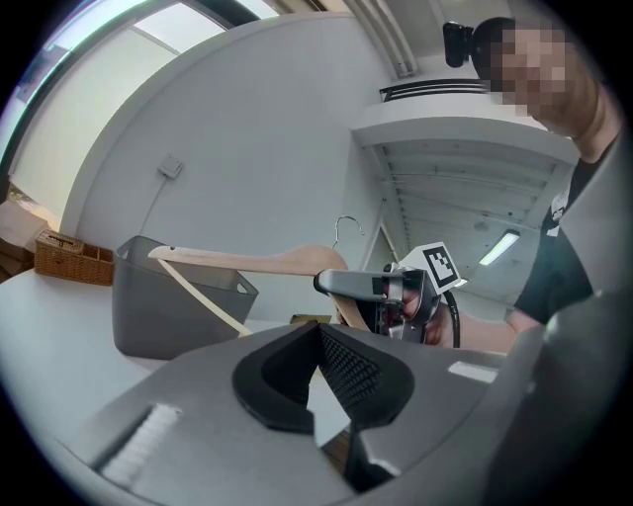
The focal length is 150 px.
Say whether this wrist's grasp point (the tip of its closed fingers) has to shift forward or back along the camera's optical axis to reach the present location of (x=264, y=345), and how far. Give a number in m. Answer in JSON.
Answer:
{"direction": "back", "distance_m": 0.041}

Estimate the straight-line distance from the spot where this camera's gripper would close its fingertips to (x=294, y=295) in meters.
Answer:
1.084

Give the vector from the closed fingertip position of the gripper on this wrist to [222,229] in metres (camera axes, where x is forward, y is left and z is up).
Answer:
(0.543, 0.474, 0.156)

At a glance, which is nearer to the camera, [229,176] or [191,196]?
[191,196]

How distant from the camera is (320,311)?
57.53 inches

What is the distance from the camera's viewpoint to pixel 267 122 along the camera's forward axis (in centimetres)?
65.4

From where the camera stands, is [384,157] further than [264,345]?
Yes

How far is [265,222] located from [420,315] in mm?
832

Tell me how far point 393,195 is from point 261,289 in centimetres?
219.3

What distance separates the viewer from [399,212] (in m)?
2.449

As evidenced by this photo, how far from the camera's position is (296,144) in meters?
0.831

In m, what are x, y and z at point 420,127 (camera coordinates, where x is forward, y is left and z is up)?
(0.871, -0.849, 1.014)

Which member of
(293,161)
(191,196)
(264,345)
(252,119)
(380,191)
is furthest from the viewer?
(380,191)

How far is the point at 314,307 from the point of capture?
1361 mm

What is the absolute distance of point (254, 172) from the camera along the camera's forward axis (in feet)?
2.293

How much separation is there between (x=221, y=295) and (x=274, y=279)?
2.149 ft

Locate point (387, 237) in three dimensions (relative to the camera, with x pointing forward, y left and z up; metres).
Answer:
(3.012, -1.485, 0.280)

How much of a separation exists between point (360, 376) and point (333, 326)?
0.131ft

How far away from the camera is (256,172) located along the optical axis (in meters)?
0.707

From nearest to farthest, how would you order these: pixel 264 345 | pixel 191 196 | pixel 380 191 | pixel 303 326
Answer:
pixel 264 345, pixel 303 326, pixel 191 196, pixel 380 191

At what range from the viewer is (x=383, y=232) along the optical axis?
9.317ft

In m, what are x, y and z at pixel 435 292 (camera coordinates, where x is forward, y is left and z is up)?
(0.150, -0.142, -0.050)

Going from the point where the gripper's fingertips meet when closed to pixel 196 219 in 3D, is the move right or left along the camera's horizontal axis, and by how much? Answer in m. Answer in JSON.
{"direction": "left", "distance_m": 0.550}

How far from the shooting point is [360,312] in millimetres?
173

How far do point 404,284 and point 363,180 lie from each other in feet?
5.432

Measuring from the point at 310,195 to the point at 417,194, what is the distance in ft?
6.233

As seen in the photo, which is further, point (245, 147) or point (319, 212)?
point (319, 212)
